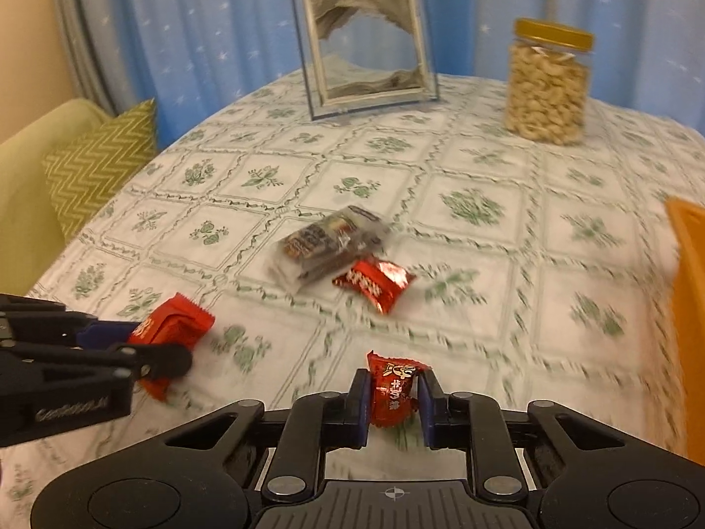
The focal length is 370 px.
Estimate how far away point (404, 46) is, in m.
0.400
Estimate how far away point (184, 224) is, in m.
0.297
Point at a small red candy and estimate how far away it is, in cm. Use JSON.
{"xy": [393, 390], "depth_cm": 13.4}
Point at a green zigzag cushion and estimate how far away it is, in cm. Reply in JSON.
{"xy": [99, 165], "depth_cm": 66.9}
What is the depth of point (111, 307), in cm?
23.0
